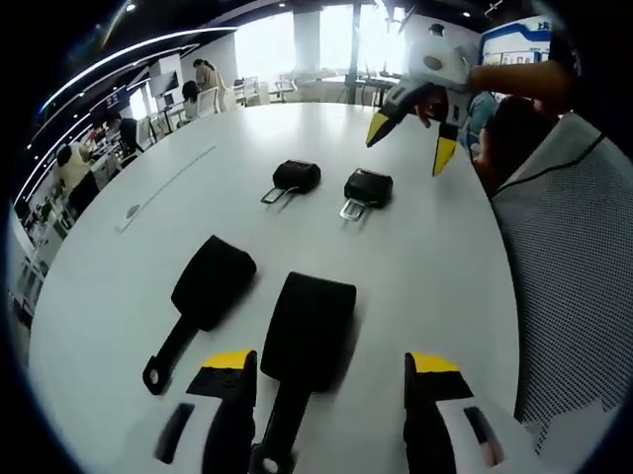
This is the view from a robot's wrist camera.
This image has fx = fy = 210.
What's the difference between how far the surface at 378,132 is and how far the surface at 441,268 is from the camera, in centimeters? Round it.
4

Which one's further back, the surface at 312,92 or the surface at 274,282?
surface at 312,92

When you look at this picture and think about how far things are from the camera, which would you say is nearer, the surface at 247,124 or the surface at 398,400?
surface at 398,400

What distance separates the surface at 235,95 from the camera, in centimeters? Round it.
254

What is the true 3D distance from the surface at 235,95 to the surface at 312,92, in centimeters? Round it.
129

